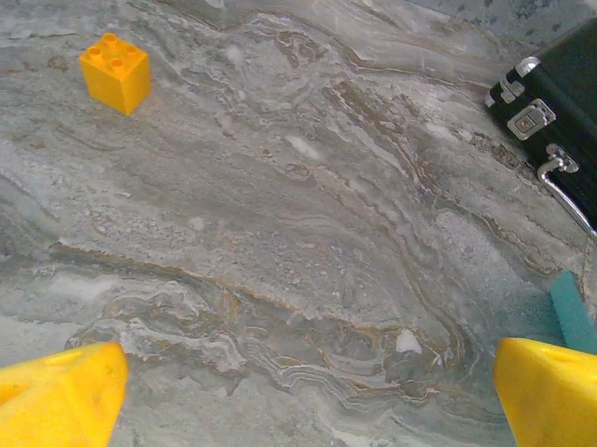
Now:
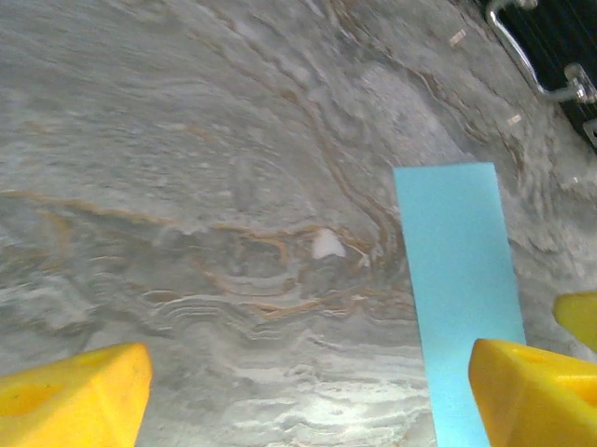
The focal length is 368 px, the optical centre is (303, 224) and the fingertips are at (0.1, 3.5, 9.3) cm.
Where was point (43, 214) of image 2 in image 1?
[225, 294]
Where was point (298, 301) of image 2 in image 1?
[383, 383]
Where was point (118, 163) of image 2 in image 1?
[271, 266]
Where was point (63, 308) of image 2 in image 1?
[227, 358]
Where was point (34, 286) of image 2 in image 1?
[213, 339]
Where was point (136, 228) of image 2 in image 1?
[277, 310]
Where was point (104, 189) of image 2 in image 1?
[260, 282]
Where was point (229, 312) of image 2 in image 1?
[332, 382]
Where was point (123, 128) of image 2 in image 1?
[276, 244]
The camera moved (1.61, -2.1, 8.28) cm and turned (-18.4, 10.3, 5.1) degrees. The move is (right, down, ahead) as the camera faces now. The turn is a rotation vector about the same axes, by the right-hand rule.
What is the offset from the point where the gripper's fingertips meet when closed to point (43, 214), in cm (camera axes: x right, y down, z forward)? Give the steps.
In image 1: (225, 294)
Lens distortion: small
With the camera's turn undone = (225, 294) rotated by (18.4, -10.3, -5.1) degrees = (155, 185)
Parallax in x = 155 − 43 = 112 px
Pixels from centre = 155 − 303 = -148 px
Depth = (focal length × move right − pixels from centre × move ahead) ÷ parallax = (368 × 1.61 − (-148) × 8.28) ÷ 112 = (592.48 − (-1225.44)) ÷ 112 = 1817.92 ÷ 112 = 16.2 cm
Right of the camera ≈ -11.6 cm
Down from the camera ≈ -0.4 cm
From the fingertips = (right, down, depth) − fingertips = (-11.6, -0.4, 16.2) − (0.1, 3.5, 9.3) = (-11.7, -3.9, 6.9) cm
Between the fingers? no
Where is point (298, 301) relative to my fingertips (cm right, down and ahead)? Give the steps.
In image 1: (383, 383)
Lens distortion: small
With the camera's turn undone = (383, 383) rotated by (18.4, -10.3, -5.1) degrees = (319, 250)
Parallax in y = 250 − 301 = -51 px
Pixels from centre = 250 − 224 = 26 px
Depth = (focal length × move down − pixels from centre × move ahead) ÷ parallax = (368 × (-2.1) − 26 × 8.28) ÷ (-51) = (-772.8 − 215.28) ÷ (-51) = -988.08 ÷ (-51) = 19.4 cm
Right of the camera = (x − centre x) × depth ÷ focal length = (298 − 303) × 19.4 ÷ 368 = -0.3 cm
Down from the camera = (y − centre y) × depth ÷ focal length = (301 − 224) × 19.4 ÷ 368 = 4.1 cm
From the fingertips = (right, down, depth) − fingertips = (-0.3, 4.1, 19.4) − (0.1, 3.5, 9.3) = (-0.4, 0.6, 10.1) cm
Between the fingers? no
